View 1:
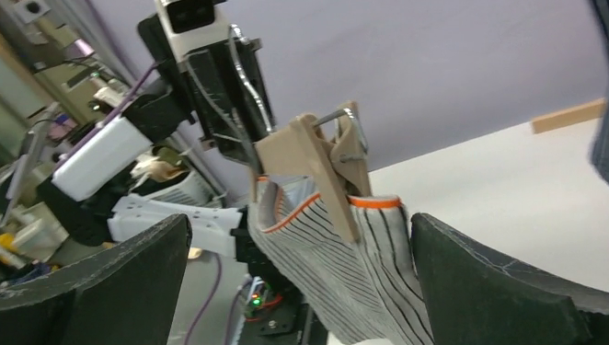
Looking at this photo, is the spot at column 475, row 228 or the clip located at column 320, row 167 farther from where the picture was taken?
The spot at column 475, row 228.
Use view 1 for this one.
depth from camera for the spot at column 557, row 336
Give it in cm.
6.4 centimetres.
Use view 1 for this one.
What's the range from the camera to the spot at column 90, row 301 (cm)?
8.0 centimetres.
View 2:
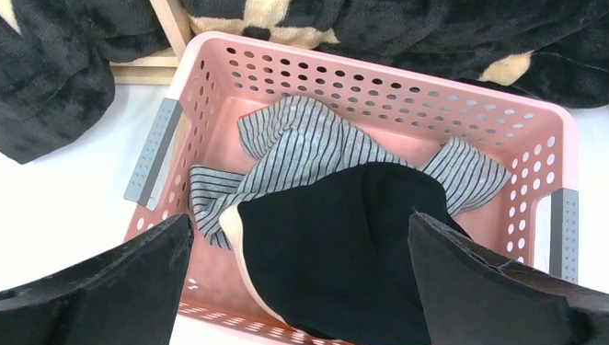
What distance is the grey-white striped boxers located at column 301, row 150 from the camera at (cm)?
29.6 centimetres.
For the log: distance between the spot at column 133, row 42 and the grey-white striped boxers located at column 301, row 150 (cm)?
15.9 centimetres.
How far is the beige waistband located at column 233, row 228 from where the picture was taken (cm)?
30.3 centimetres.
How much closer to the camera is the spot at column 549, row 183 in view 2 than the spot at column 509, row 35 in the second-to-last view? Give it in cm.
37.9 centimetres.
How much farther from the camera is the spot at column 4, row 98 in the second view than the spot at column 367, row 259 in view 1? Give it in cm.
12.6 centimetres.
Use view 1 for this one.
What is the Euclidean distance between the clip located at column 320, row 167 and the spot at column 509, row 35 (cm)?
64.8 centimetres.
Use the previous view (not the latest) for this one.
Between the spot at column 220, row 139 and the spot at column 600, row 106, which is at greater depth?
The spot at column 600, row 106.
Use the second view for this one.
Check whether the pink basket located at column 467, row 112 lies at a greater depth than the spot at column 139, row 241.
Yes.
